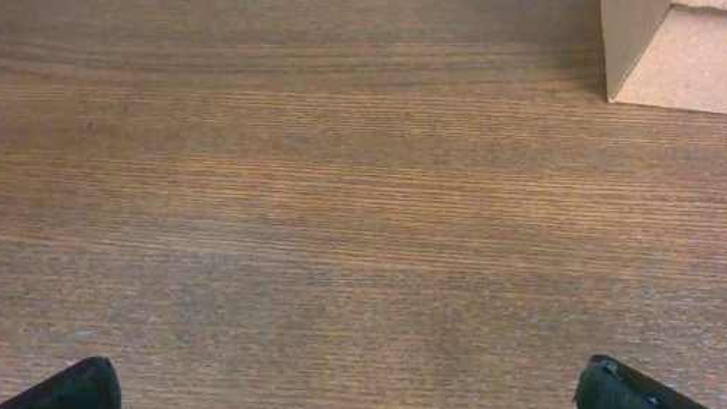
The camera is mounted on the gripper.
measured depth of the container at (714,39) = 19.3 cm
direct distance the spot at pixel (428,71)–the spot at pixel (80,340) = 20.8 cm
camera range to the spot at pixel (440,48) = 26.1 cm
straight-line distance the container at (714,39) to the spot at pixel (200,390) = 25.0 cm
less depth (the spot at pixel (200,390) vs the spot at pixel (428,71)) = the spot at pixel (200,390)
the spot at pixel (80,340) depth from viewpoint = 18.9 cm
the spot at pixel (334,152) observed depth = 23.0 cm
